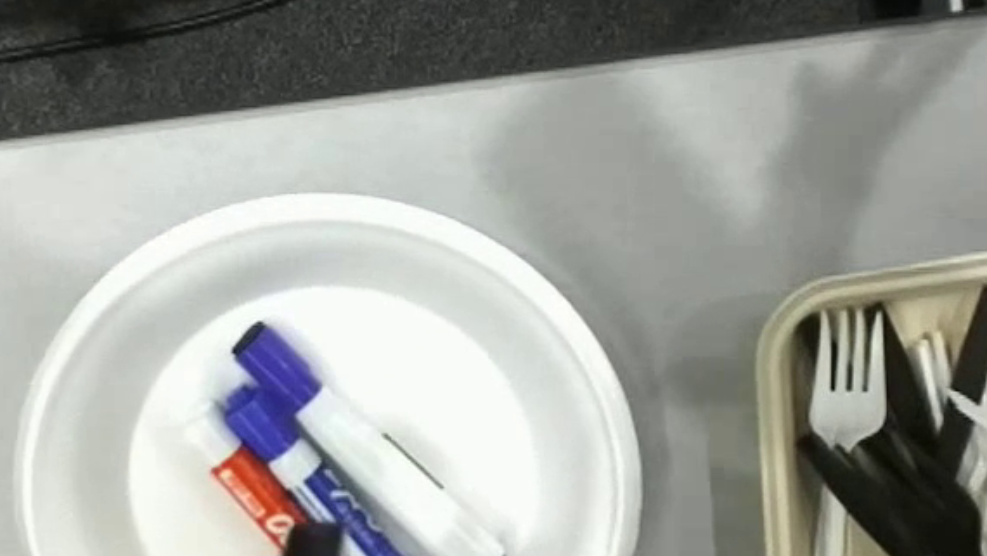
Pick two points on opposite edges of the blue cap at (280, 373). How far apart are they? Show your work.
True size ≈ 3.3 cm
Edge pixels: (242, 335), (308, 401)
Size in the image = √((308 − 242)² + (401 − 335)²) = 93 px
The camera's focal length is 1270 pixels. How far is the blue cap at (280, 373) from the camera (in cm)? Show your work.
Depth = focal length × true size ÷ size in the image = 1270 × 3.3 ÷ 93 = 45.1 cm
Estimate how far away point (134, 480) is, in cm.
47.4
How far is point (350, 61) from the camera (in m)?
1.14
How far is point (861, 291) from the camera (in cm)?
41.5
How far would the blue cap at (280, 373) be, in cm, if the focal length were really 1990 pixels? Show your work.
Depth = focal length × true size ÷ size in the image = 1990 × 3.3 ÷ 93 = 70.6 cm
